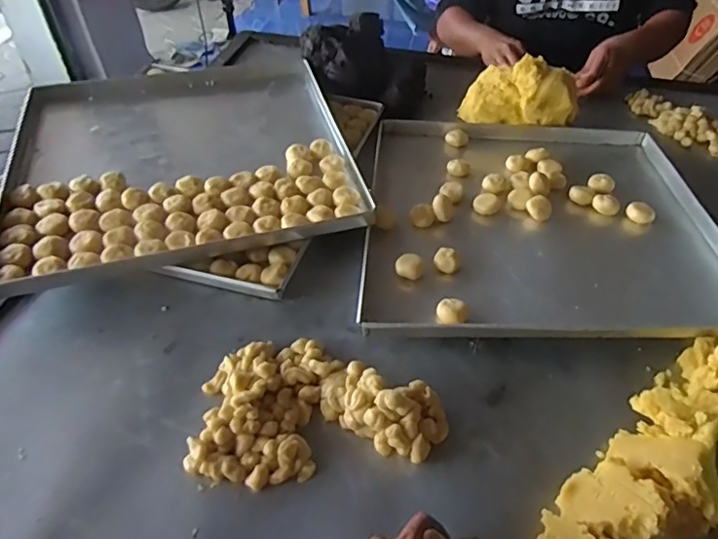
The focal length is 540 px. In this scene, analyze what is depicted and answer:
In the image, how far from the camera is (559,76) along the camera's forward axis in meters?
0.92

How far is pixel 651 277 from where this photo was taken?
2.306 feet

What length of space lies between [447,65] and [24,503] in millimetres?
1062

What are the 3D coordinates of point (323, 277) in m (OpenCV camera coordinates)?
(-0.045, 0.009, 0.742)

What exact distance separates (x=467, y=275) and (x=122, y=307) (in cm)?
44.5

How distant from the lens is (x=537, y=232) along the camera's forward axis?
77.6 cm

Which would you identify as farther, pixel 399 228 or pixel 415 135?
pixel 415 135

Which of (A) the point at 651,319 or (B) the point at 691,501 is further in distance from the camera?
(A) the point at 651,319

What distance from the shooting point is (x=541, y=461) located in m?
0.56

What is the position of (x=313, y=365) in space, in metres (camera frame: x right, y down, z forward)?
(-0.050, 0.109, 0.634)

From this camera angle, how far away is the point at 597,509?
19.06 inches

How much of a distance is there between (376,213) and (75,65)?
1.32 meters

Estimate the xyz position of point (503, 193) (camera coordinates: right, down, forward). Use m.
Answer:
(0.229, -0.120, 0.835)

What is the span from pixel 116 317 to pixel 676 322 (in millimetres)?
691

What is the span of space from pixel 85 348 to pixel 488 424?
0.48 m

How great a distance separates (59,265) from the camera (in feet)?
2.32

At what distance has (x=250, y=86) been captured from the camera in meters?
1.04

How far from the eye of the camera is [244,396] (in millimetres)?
597

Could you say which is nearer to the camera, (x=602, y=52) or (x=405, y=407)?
(x=405, y=407)

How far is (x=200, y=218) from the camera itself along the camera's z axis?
762 millimetres

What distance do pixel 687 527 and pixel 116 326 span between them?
2.158ft

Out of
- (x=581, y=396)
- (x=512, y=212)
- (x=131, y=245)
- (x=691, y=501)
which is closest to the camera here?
(x=691, y=501)

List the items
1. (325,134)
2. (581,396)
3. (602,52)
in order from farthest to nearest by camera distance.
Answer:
(602,52) → (325,134) → (581,396)
